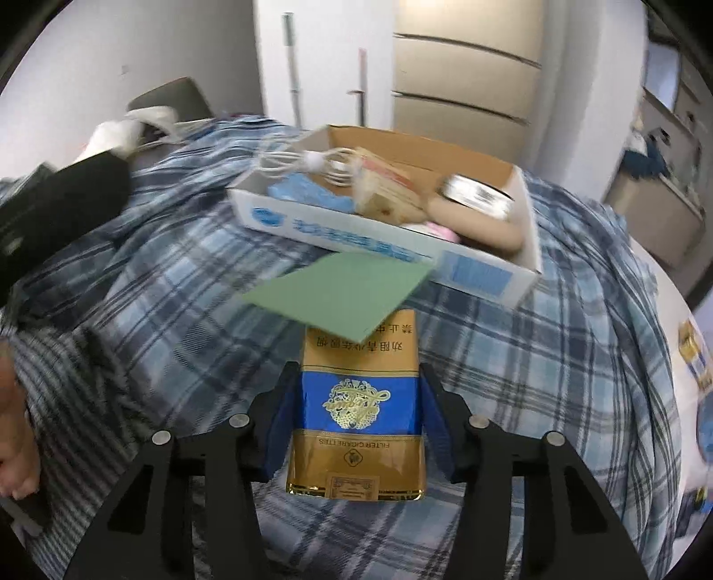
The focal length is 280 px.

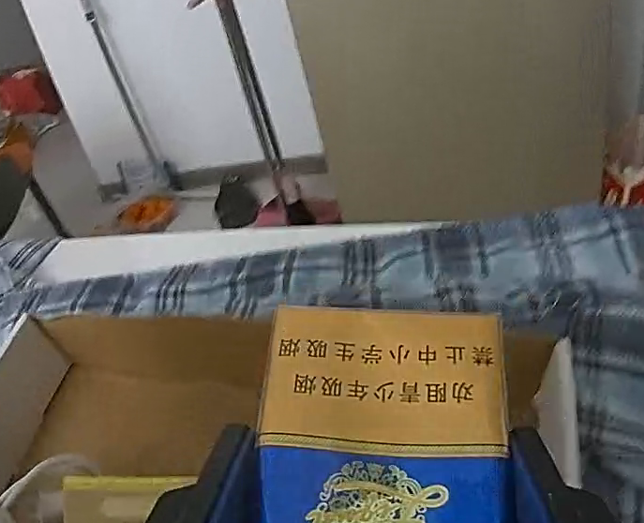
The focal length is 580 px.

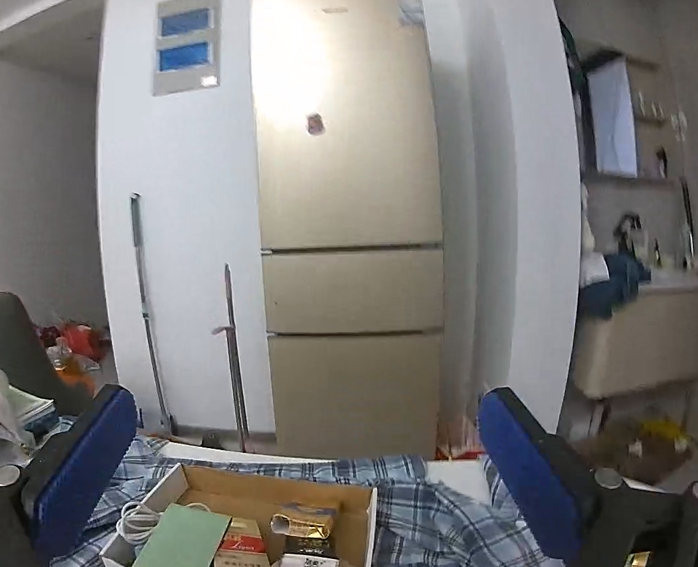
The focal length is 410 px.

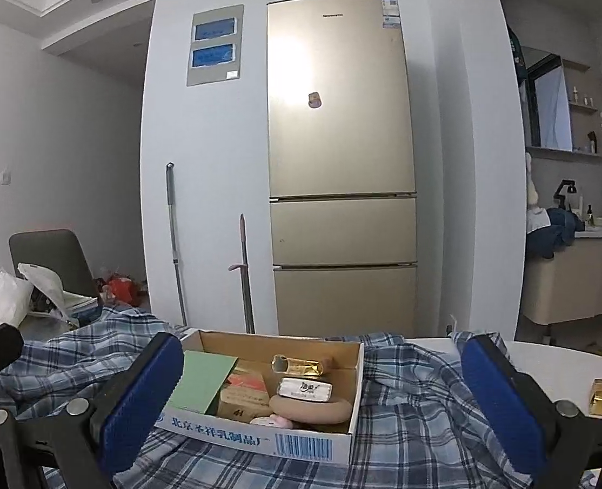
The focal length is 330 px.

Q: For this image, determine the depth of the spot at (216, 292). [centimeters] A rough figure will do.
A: About 182 cm from the camera.
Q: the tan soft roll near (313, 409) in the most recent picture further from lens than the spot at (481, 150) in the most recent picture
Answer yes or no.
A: No
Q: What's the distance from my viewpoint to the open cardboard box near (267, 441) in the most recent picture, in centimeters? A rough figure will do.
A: The open cardboard box near (267, 441) in the most recent picture sits about 25 cm away.
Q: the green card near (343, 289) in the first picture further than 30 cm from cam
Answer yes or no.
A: No
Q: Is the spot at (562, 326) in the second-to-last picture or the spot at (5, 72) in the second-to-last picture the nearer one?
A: The spot at (562, 326) in the second-to-last picture sits closer.
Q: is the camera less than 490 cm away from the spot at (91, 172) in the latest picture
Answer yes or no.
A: Yes
